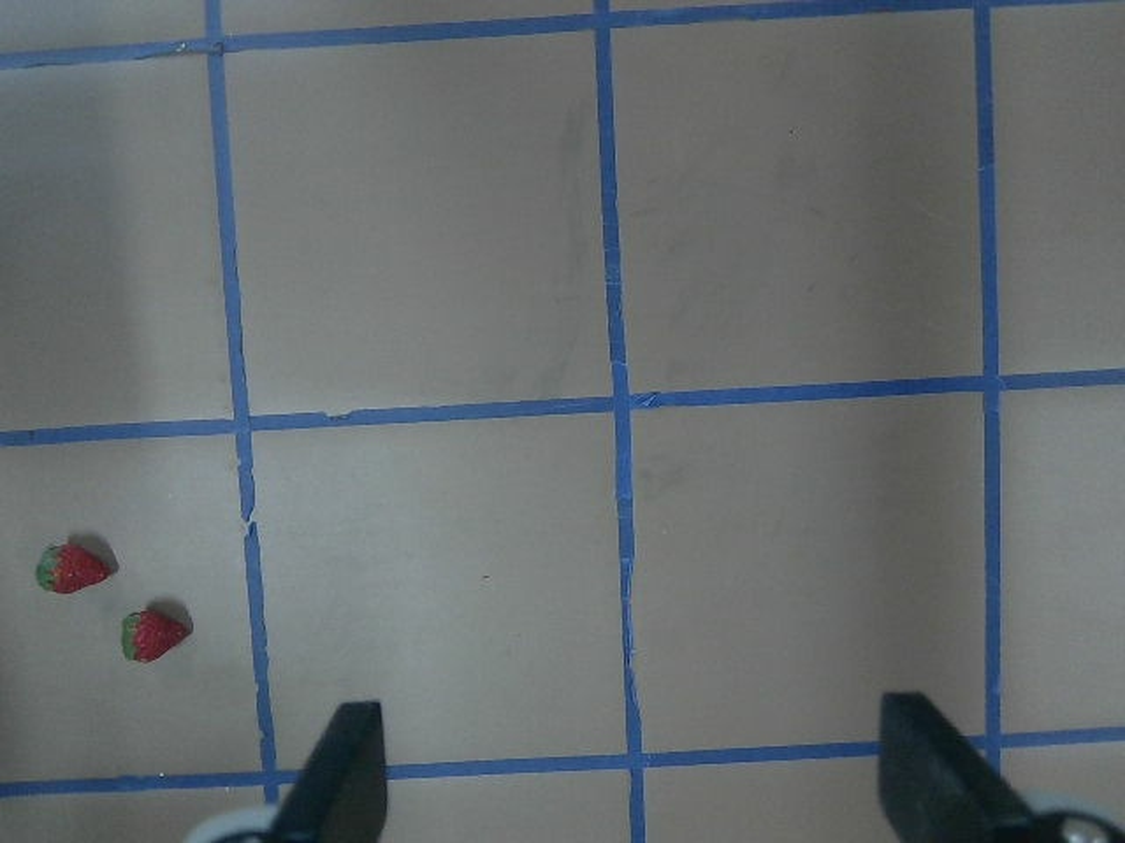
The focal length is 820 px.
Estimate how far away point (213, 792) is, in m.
0.547
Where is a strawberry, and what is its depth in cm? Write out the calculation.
Pixel: (67, 569)
Opposite edges: (72, 545), (72, 590)
Span in pixels = 590 − 545 = 45 px
Actual span ≈ 2.9 cm
Distance from the camera = focal length × actual span ÷ span in pixels = 820 × 2.9 ÷ 45 = 52.8 cm
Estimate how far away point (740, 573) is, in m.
0.535
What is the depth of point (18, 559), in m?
0.534
